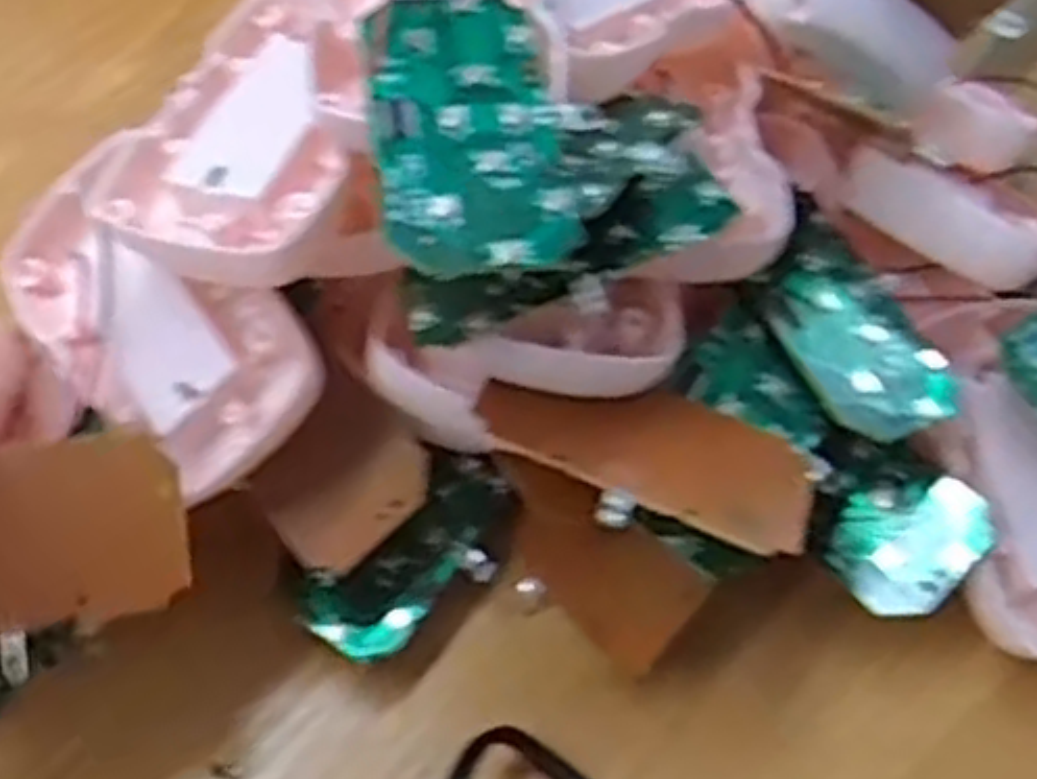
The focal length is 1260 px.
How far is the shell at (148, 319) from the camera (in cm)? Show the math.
Opposite edges: (44, 193), (274, 452)
Actual size ≈ 8.3 cm
Size in the image = √((274 − 44)² + (452 − 193)²) = 346 px
Distance from the camera = focal length × actual size ÷ size in the image = 1260 × 8.3 ÷ 346 = 30.2 cm
